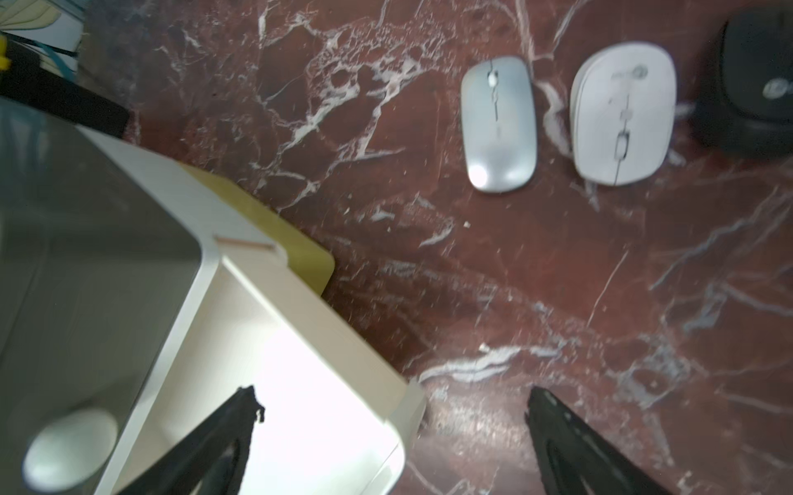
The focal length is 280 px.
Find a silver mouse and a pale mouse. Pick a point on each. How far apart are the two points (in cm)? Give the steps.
Silver mouse: at (497, 100), depth ≈ 22.9 cm
Pale mouse: at (623, 93), depth ≈ 19.4 cm
Difference in the image plane ≈ 7.6 cm
Depth difference = 22.9 − 19.4 = 3.5 cm
Distance = √(difference in the image plane² + depth difference²) = √(7.6² + 3.5²) = 8.4 cm
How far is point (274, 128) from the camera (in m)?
0.343
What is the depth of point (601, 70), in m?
0.200
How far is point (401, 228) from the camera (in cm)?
27.3
